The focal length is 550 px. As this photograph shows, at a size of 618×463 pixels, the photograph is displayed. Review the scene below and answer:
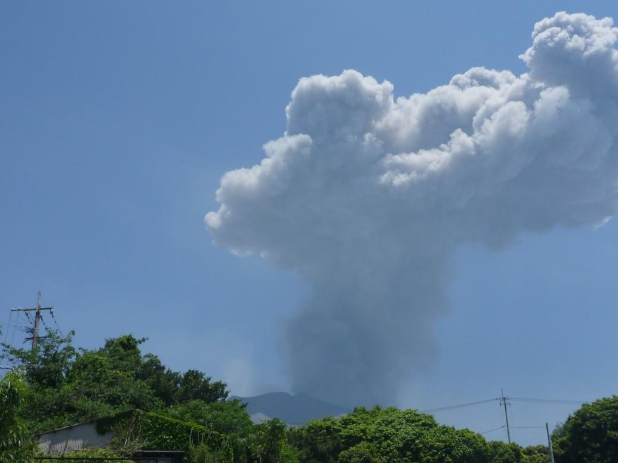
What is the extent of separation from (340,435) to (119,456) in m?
20.9

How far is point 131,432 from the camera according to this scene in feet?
62.6

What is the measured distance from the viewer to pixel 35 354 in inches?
1082

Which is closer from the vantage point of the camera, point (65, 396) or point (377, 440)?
point (65, 396)

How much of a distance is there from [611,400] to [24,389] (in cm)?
3676

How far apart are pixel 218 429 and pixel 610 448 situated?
26.3 meters

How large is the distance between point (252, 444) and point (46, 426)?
7.70 meters

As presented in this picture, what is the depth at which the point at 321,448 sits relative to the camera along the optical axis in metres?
34.1

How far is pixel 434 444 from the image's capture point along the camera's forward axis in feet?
105

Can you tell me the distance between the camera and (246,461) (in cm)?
1946

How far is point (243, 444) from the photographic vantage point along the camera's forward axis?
65.4ft

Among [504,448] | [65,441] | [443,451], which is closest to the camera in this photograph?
[65,441]

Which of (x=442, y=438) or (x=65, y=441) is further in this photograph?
(x=442, y=438)

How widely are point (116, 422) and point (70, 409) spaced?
5.36m

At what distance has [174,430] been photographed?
64.9 feet

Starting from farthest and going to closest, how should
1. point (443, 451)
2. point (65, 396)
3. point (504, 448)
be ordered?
point (504, 448) > point (443, 451) > point (65, 396)

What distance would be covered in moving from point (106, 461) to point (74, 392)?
391 inches

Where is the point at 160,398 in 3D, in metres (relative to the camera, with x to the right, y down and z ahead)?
(-8.78, 10.04, 33.58)

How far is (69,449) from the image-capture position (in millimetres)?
18481

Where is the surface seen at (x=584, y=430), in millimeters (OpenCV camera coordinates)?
(18911, 13658, 36387)

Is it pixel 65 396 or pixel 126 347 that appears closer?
pixel 65 396

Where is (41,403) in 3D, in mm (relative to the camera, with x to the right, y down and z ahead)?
(-10770, 6968, 23085)

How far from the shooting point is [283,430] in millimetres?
19743
